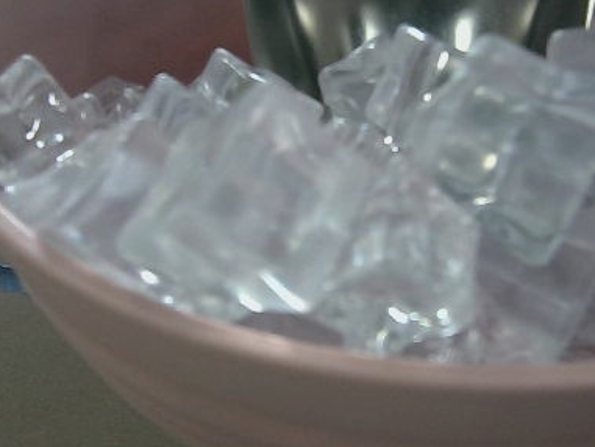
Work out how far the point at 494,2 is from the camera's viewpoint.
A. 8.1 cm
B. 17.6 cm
B
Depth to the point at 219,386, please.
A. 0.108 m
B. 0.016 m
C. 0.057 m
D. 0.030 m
A
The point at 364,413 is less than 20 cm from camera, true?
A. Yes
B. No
A
